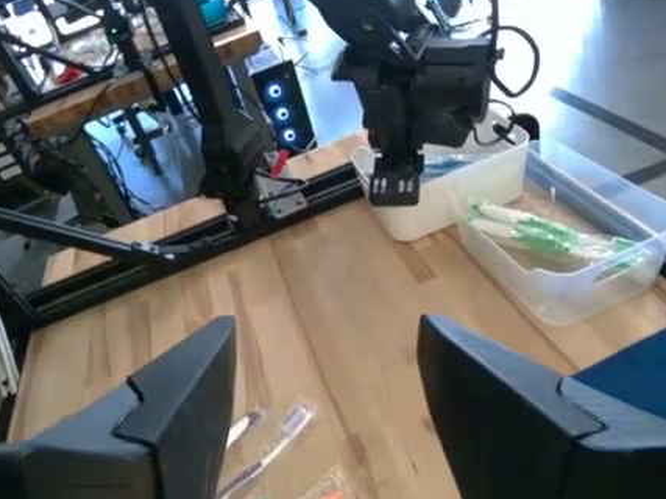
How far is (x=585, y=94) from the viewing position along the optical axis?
2.399 metres

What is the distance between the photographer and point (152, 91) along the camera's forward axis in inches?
60.90

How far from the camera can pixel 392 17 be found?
17.87 inches

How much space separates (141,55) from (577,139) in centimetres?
170.5

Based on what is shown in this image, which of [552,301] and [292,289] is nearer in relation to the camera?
[552,301]

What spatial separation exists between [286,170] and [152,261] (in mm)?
260

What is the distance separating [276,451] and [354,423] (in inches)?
3.08

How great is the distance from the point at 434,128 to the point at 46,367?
56.7 cm

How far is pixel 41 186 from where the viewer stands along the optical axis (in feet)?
5.675

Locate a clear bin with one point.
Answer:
[605, 212]

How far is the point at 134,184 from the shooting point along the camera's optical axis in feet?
8.515

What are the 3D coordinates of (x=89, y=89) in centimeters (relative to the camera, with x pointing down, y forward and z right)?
(-50.6, 155.1, -77.2)

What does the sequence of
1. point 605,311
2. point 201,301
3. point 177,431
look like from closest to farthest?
point 177,431 < point 605,311 < point 201,301

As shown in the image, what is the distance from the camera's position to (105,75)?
158.8 cm

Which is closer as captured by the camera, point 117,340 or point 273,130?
point 117,340

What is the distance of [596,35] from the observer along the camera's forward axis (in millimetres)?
2812

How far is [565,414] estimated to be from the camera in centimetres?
6.8

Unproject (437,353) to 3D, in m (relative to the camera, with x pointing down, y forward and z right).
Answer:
(0.020, 0.100, 0.020)
